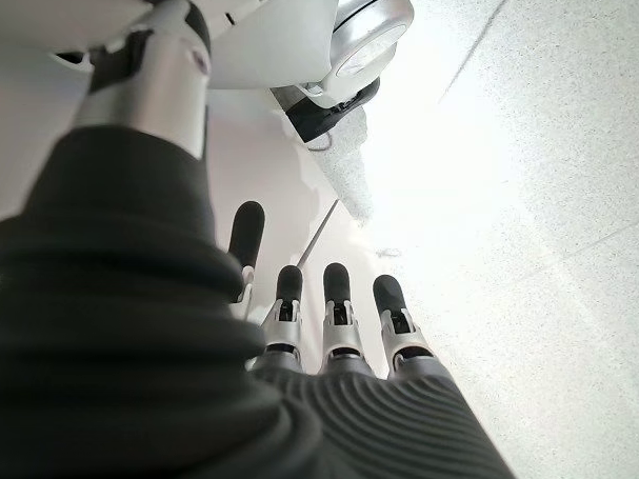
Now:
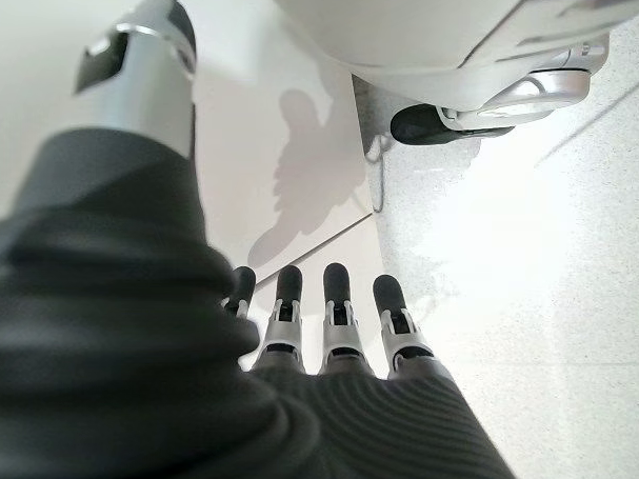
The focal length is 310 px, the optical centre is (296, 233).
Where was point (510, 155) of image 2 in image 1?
[433, 95]
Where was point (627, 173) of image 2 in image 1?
[540, 69]
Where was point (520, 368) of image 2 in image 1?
[526, 281]
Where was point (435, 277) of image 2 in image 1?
[417, 233]
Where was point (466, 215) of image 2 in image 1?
[419, 164]
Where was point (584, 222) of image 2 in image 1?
[522, 127]
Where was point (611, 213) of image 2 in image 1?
[541, 110]
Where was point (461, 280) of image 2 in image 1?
[441, 225]
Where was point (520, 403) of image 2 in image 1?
[541, 312]
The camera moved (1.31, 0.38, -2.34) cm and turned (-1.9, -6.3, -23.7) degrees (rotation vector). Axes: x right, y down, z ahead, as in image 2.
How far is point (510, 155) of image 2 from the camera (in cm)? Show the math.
Match in image 1: (433, 95)
Lens distortion: small
With the camera's turn undone = (433, 95) rotated by (1.9, 6.3, 23.7) degrees = (528, 153)
Shift in x = 528 − 510 = 18 px
Pixels from centre = 528 − 296 = 232 px
Depth = (focal length × move right − pixels from centre × move ahead) / shift = (310 × 1.31 − 232 × (-2.34)) / 18 = (406.1 − (-542.88)) / 18 = 948.98 / 18 = 52.7 cm
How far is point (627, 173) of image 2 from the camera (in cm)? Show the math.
Match in image 1: (540, 69)
Lens distortion: too large to triangulate
Depth by eye ≈ 45.9 cm
